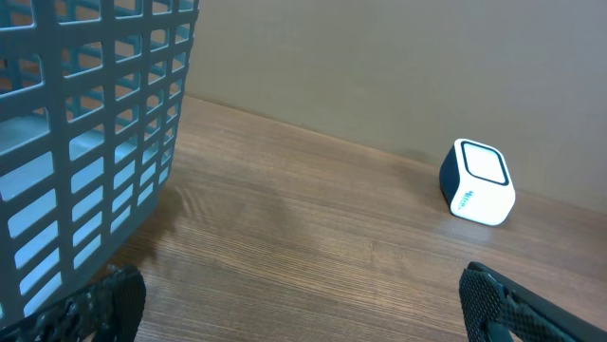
<question>From the camera, how far is the white barcode scanner seen at (477, 188), in cm? Round it. Write numbers in words.</question>
<answer>forty-six centimetres</answer>
<question>For a 9 centimetres opening, is the white barcode scanner seen at (477, 188) narrow enough? (yes/no)</question>
<answer>no</answer>
